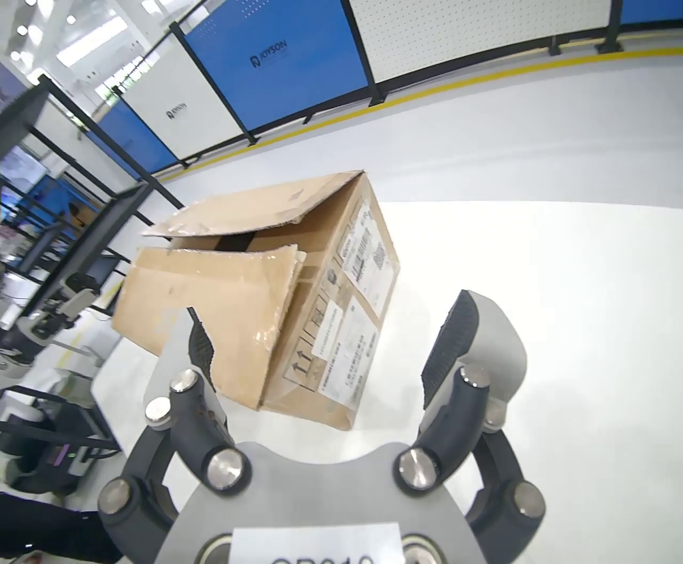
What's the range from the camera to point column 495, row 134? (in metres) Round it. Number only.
1.29

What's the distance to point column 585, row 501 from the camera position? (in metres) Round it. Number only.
0.17

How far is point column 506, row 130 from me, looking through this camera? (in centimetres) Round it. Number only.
127

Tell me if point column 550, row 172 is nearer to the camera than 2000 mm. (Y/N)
Y

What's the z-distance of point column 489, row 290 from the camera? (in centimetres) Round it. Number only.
30

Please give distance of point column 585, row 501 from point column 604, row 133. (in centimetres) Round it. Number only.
150

